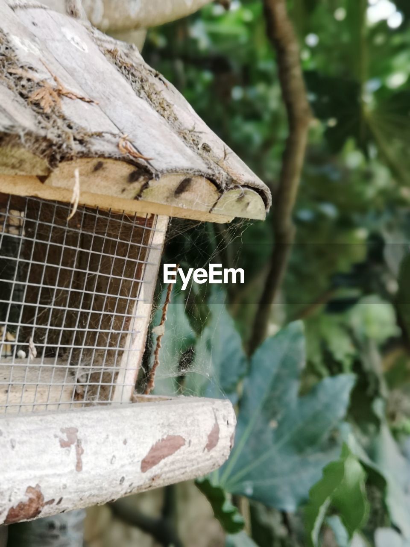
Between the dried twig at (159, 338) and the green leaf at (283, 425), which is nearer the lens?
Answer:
The dried twig
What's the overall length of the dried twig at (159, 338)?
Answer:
3.9 inches
